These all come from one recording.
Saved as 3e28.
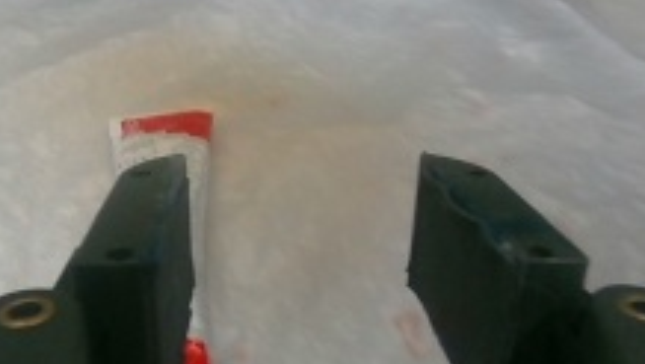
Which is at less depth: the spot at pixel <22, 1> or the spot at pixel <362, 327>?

The spot at pixel <362, 327> is nearer the lens.

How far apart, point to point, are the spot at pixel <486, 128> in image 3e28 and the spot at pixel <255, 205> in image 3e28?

Around 91 millimeters, point to point.

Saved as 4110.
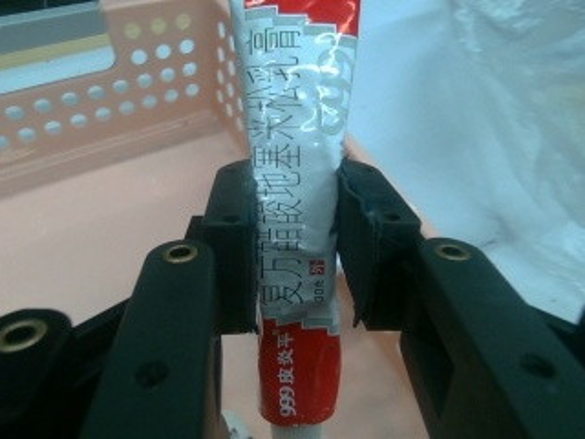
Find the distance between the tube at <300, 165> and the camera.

It's 92 millimeters away.

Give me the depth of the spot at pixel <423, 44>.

About 356 millimeters from the camera.

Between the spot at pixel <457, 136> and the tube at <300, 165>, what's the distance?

I get 240 millimeters.

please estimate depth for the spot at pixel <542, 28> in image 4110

The depth is 392 millimeters.

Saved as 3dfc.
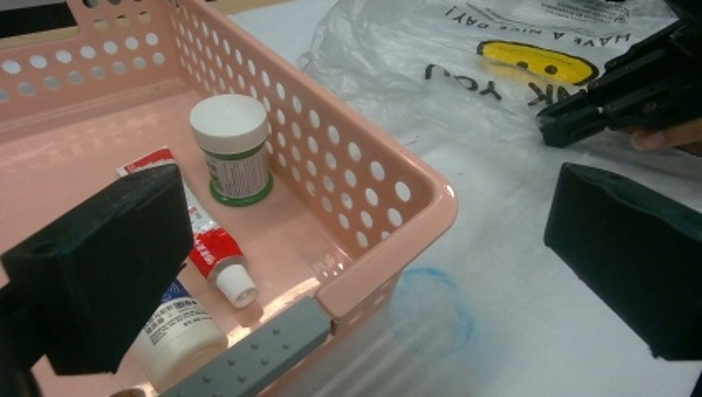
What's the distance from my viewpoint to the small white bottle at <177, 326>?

The depth is 138 millimeters.

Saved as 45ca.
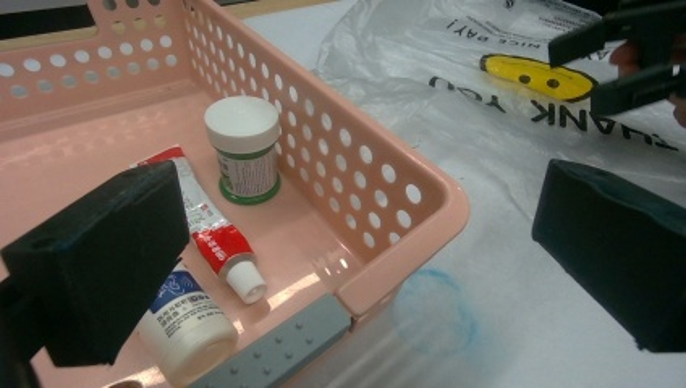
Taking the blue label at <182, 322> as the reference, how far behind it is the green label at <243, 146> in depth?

48 millimeters behind.

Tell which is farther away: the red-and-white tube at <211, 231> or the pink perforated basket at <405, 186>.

The red-and-white tube is the farther one.

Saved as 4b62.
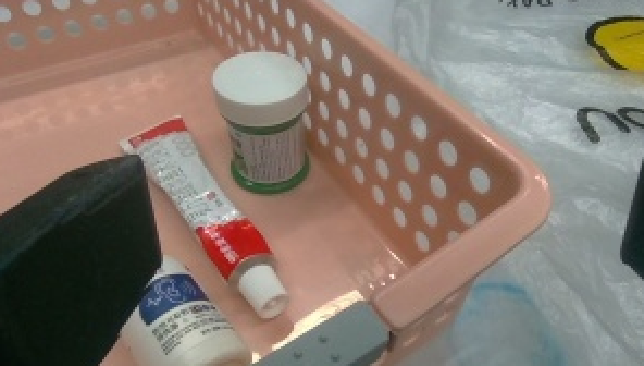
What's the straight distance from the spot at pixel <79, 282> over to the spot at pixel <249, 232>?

~128 millimeters

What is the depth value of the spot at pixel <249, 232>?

Its depth is about 195 millimeters.

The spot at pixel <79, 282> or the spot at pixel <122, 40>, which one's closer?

Pretty sure it's the spot at pixel <79, 282>.

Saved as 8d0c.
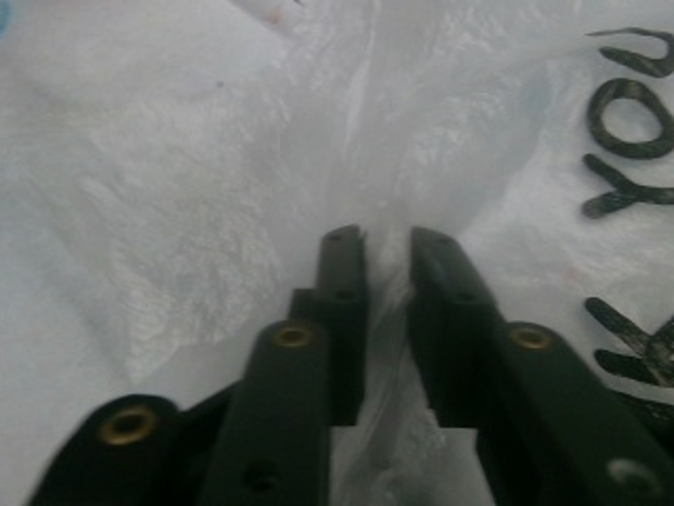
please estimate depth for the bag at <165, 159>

Looks like 133 millimeters.

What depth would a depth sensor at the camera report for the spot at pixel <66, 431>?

The spot at pixel <66, 431> sits about 99 millimeters away.

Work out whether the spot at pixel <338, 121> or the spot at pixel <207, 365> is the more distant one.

That's the spot at pixel <338, 121>.

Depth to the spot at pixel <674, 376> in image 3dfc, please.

It's about 172 millimeters away.

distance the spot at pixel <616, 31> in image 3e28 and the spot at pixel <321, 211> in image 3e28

About 174 millimeters apart.

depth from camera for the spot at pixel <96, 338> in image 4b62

Looks like 70 millimeters.

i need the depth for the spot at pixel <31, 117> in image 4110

About 220 millimeters from the camera.

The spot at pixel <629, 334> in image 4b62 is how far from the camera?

I'd say 179 millimeters.

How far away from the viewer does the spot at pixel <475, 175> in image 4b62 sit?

I'd say 147 millimeters.

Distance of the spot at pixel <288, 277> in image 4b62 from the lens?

202 millimeters from the camera.

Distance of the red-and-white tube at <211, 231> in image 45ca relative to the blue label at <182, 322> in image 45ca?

About 55 millimeters, straight-line.

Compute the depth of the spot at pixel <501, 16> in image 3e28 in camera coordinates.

Roughly 285 millimeters from the viewpoint.

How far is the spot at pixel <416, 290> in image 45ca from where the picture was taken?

Roughly 193 millimeters from the viewpoint.

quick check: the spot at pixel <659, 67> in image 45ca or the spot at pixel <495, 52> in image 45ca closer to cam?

The spot at pixel <659, 67> in image 45ca is closest.

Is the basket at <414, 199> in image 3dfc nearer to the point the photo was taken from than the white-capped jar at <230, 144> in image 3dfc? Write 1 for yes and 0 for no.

1

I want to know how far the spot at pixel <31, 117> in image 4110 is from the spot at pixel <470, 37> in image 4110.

Estimated: 360 millimeters.

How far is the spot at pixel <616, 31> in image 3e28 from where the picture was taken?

290 millimeters or so.

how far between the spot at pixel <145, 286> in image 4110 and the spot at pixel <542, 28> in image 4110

464 millimeters

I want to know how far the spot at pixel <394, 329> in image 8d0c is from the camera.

That's 93 millimeters.

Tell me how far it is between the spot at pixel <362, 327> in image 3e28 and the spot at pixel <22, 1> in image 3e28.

Somewhere around 176 millimeters.

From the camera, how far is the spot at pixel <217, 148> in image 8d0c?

It's roughly 134 millimeters from the lens.

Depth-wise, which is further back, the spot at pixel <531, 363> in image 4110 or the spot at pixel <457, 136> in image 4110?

Probably the spot at pixel <457, 136> in image 4110.

